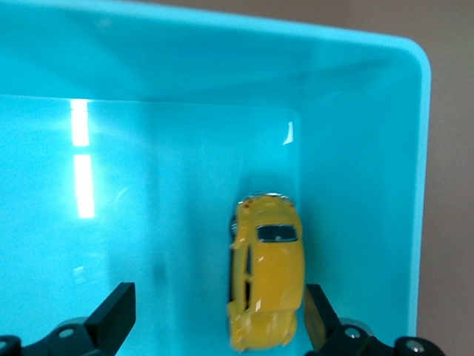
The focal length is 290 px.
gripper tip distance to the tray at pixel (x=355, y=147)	4.2 in
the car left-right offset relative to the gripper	1.1 in to the right
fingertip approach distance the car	0.3 in
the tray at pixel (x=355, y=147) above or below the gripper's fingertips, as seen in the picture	above
